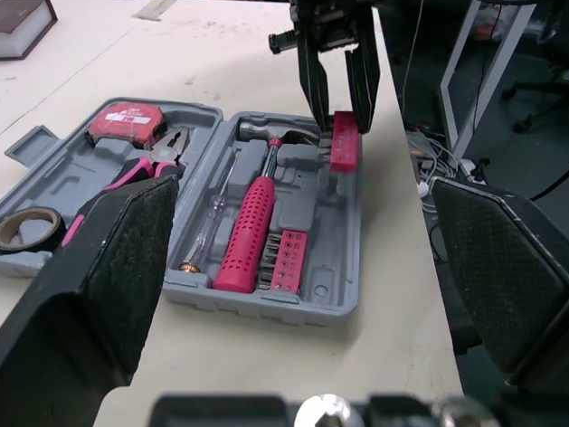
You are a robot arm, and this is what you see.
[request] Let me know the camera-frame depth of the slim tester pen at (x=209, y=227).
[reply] ~24.6 centimetres
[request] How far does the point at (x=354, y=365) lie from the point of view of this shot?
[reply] ~19.5 centimetres
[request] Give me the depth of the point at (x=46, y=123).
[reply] ~36.5 centimetres
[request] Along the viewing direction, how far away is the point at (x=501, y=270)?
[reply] ~7.0 centimetres
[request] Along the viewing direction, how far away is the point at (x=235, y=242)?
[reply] ~23.1 centimetres
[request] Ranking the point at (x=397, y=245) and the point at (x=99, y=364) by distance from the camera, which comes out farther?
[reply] the point at (x=397, y=245)
